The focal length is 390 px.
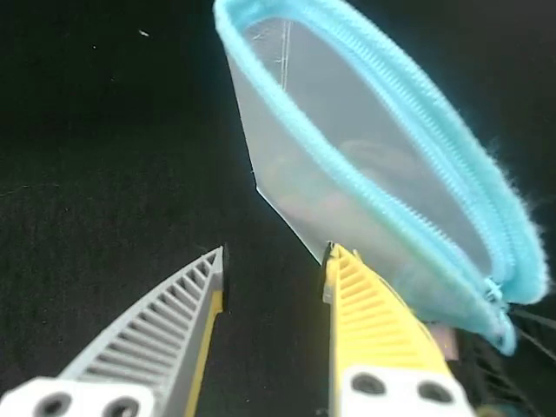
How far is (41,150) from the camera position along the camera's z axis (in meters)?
0.328

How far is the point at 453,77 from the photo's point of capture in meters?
0.375

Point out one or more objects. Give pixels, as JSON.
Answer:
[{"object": "slider", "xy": [493, 291]}, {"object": "pouch", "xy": [365, 174]}]

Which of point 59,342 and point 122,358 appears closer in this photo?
point 122,358

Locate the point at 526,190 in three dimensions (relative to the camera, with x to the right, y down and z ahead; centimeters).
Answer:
(22.1, -1.1, 34.0)

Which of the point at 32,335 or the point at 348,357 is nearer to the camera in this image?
the point at 348,357

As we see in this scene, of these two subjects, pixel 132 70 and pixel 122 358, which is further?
pixel 132 70

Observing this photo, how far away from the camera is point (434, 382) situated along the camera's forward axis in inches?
2.89

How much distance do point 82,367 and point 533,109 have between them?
0.422 m

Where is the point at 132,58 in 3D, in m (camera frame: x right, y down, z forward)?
(-0.124, -0.132, 0.361)

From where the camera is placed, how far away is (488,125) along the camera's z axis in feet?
1.179

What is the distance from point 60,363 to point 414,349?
27.2 centimetres

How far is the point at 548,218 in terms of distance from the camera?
1.091ft

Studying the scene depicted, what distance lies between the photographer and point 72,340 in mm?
281

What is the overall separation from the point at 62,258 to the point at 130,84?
16.0 centimetres

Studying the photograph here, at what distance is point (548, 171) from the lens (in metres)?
0.347

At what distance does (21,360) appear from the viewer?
0.276 meters

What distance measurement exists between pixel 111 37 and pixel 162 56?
0.170 feet
